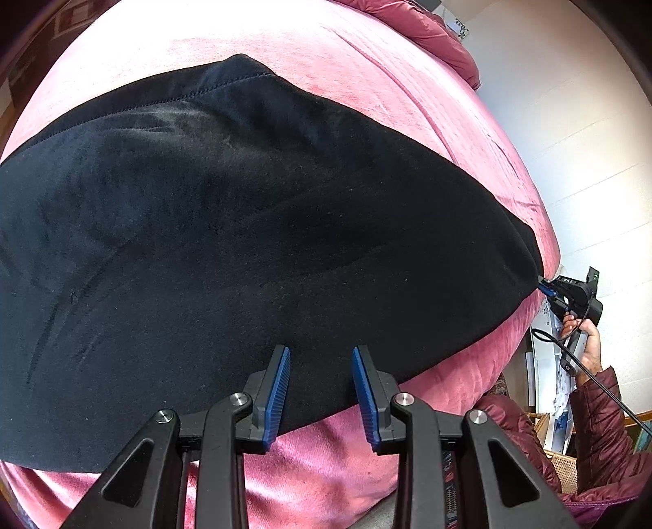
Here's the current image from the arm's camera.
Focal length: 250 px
Now determine: point [430, 318] or point [473, 461], which is farther from the camera?
Point [430, 318]
Which one is more distant from the lens: point [407, 115] or point [418, 245]?
Point [407, 115]
What's the depth to point [444, 275]? In cm, please.
17.5 centimeters
How far is it from point [473, 461] over to point [444, 275]? In cm, please.
14.9 centimeters
How far off is point [233, 376] from whoever took this picture? In cm, please.
11.5 centimeters
